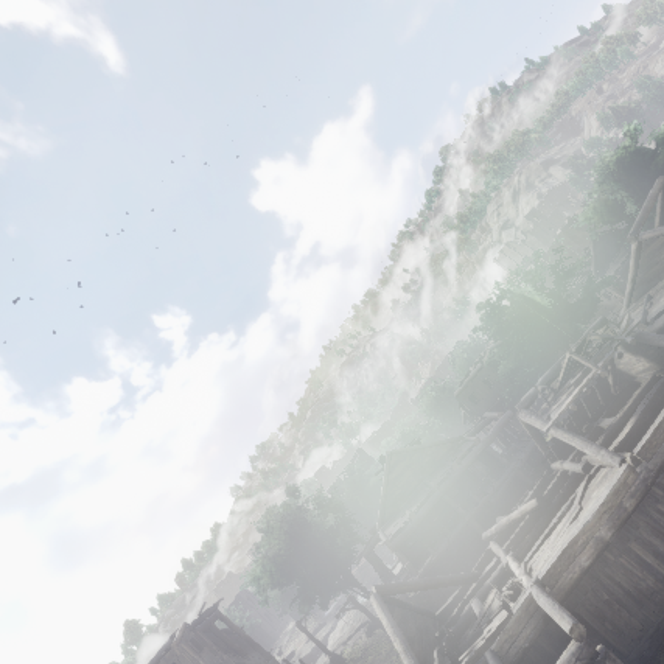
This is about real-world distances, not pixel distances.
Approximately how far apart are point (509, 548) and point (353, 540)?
811 inches

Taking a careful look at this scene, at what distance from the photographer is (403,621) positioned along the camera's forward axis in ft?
61.7

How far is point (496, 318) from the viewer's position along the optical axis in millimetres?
37889

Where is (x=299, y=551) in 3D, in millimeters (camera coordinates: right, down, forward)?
(-2549, 18525, 41367)

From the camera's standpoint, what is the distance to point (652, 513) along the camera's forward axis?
1361 cm

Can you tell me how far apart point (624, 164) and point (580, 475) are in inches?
1279

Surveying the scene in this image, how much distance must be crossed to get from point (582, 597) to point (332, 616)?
2639 inches

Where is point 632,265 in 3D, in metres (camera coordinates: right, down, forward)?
(15.12, -3.29, 24.07)

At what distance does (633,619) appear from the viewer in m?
12.9

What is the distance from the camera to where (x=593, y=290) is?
36.9m

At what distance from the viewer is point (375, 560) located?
38021 mm

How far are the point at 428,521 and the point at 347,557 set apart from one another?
10907 mm

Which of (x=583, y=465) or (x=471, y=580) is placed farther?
(x=471, y=580)

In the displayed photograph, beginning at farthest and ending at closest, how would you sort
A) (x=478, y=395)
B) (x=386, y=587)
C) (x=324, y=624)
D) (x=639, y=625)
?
(x=324, y=624) > (x=478, y=395) > (x=386, y=587) > (x=639, y=625)

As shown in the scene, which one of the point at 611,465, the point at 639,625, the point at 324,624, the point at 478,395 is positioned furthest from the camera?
the point at 324,624

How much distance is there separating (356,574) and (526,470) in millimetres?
48479

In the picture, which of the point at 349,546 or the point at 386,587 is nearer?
the point at 386,587

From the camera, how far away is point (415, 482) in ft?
109

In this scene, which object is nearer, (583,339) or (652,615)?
(652,615)

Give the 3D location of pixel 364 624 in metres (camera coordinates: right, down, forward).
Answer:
(3.19, 26.99, 44.62)

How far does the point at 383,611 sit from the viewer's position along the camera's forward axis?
58.6 ft

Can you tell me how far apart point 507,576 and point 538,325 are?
2329 cm

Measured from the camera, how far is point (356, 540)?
125 ft
